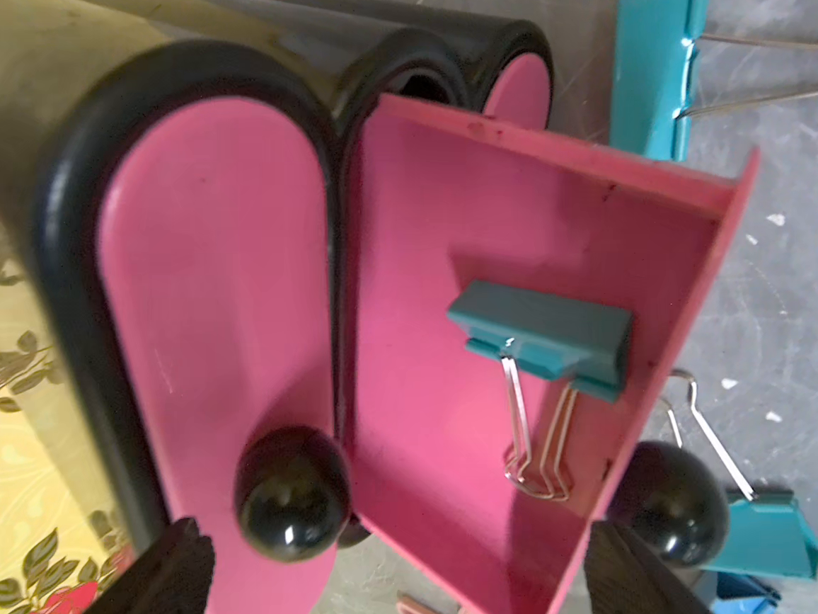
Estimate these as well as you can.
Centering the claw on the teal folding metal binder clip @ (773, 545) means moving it 15.1 cm to the right and 8.7 cm down.
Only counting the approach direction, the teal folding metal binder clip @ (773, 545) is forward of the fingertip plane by 6.3 cm.
